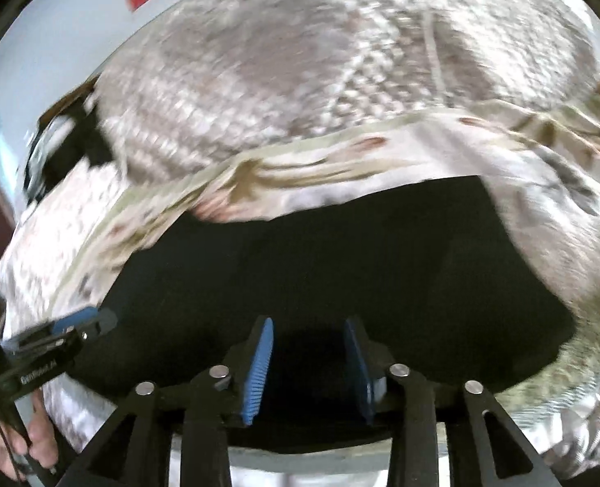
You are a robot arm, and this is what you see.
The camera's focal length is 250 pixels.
1. Estimate the real-world distance between the spot at x=303, y=446 and the spot at x=185, y=226.
A: 44.6 inches
B: 10.0 inches
C: 27.1 inches
D: 16.5 inches
B
2. Estimate the real-world distance between the spot at x=349, y=103 and the spot at x=215, y=129.
A: 48.7 inches
B: 11.3 inches
C: 23.4 inches
D: 101.2 inches
B
3. Estimate the real-world distance between the spot at x=128, y=378 and the spot at x=292, y=285.
A: 1.5 inches
B: 6.1 inches
C: 3.0 inches
B
4. Guess how far the spot at x=303, y=446 is from the lens.
A: 1.8 inches
B: 3.7 inches
B
5. Work out whether the spot at x=292, y=285 or the spot at x=349, y=103 is the more distant one.
A: the spot at x=292, y=285
B: the spot at x=349, y=103
B
6. Can you see whether the spot at x=436, y=343 or the spot at x=185, y=226 is farther from the camera?
A: the spot at x=436, y=343
B: the spot at x=185, y=226
B
7. Compute the depth of the spot at x=128, y=378 in camera coordinates.
A: 5.6 inches
B: 3.9 inches
A
